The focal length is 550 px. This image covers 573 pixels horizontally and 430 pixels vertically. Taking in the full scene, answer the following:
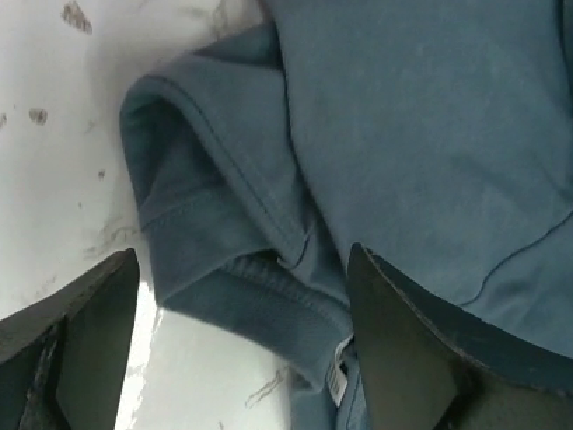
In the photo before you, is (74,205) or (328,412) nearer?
(74,205)

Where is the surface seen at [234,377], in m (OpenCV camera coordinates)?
(-0.021, 0.064, 0.219)

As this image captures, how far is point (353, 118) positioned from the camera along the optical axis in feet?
0.648

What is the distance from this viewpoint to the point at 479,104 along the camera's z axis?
224 millimetres

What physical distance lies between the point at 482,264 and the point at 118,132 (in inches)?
6.33

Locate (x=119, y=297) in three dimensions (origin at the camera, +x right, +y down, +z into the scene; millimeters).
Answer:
(-39, 19, 126)

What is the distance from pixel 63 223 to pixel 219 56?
0.252ft

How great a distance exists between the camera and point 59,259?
7.09 inches

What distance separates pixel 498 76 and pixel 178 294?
0.153 m

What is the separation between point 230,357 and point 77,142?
0.333 ft

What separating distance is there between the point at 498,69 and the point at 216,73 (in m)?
0.119

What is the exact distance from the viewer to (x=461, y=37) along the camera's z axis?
0.705 ft

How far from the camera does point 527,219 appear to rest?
0.253 m

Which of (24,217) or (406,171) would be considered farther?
(406,171)

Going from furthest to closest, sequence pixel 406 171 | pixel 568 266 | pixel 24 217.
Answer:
pixel 568 266, pixel 406 171, pixel 24 217

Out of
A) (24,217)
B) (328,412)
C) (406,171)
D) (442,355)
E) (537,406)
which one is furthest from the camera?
(328,412)

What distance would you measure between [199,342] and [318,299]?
49 mm

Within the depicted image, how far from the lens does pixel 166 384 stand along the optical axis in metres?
0.207

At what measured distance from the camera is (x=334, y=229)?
19.6 centimetres

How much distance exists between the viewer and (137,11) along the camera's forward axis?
0.176 metres

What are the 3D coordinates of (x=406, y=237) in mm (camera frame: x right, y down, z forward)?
(45, 8, 213)

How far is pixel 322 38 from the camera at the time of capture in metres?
0.191

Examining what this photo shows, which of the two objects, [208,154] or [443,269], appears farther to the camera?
[443,269]
